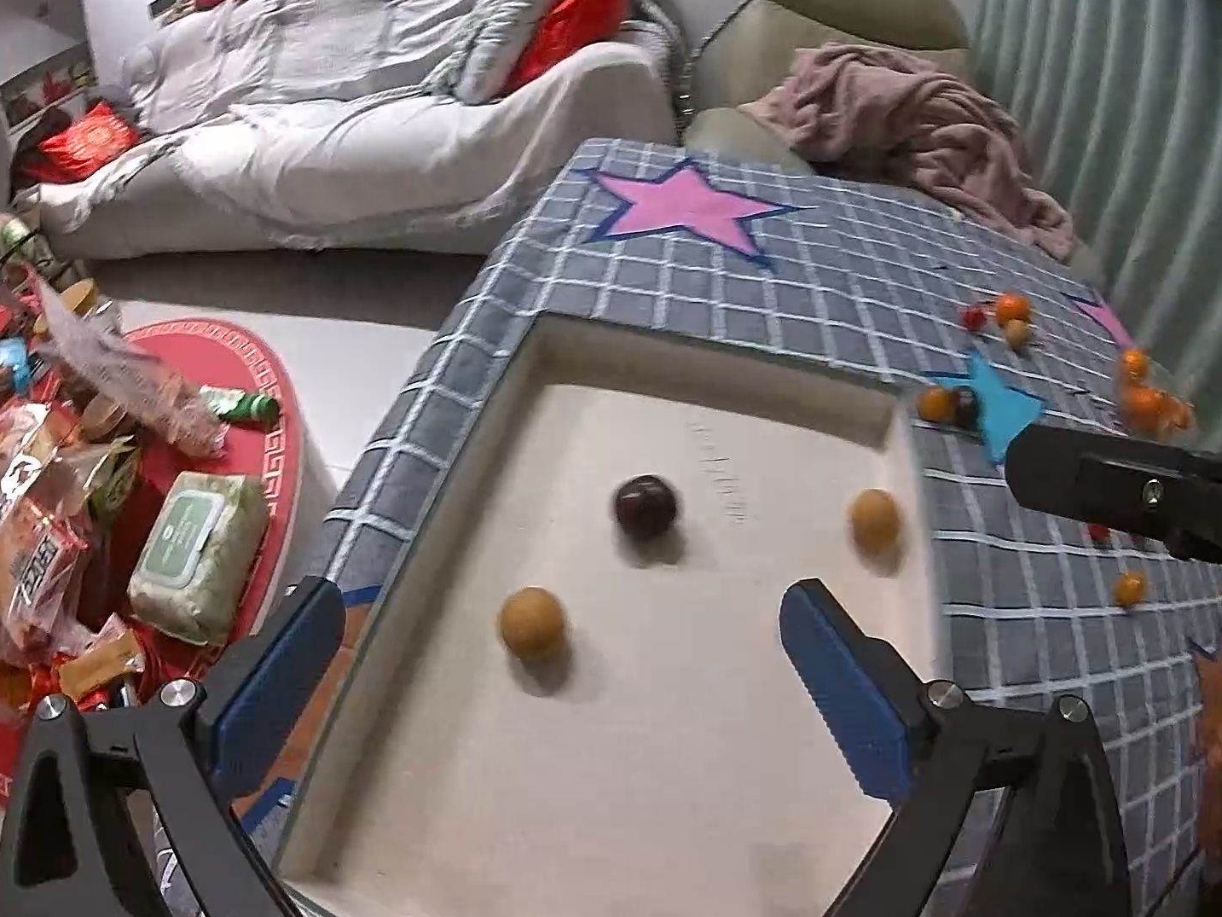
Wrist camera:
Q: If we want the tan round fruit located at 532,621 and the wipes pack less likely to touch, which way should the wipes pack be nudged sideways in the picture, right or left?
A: left
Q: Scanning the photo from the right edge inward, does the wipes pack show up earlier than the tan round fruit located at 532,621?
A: no
